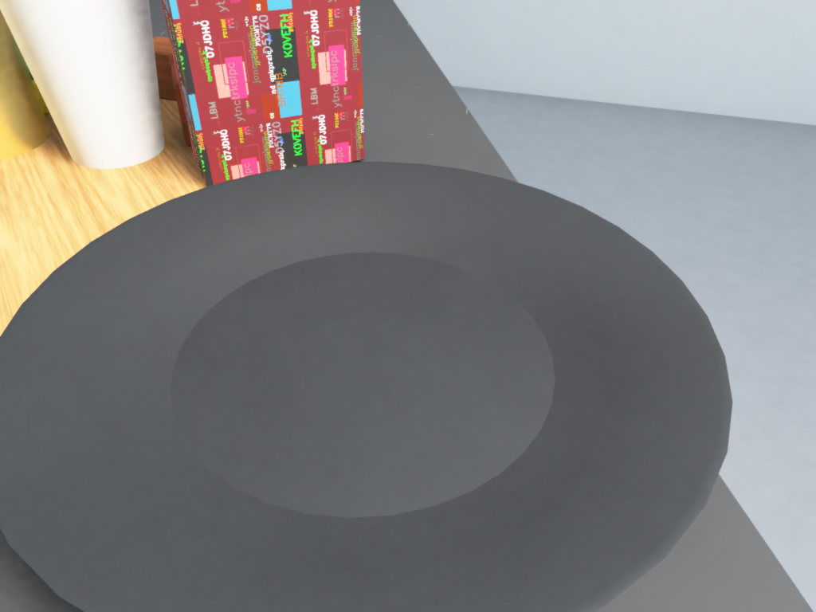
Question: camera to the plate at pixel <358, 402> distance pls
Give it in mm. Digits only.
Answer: 218

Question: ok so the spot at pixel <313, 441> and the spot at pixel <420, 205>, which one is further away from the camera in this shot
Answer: spot at pixel <420, 205>

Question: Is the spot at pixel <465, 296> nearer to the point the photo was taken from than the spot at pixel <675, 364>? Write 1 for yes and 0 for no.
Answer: 0

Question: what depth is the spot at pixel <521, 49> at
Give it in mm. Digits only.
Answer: 2972

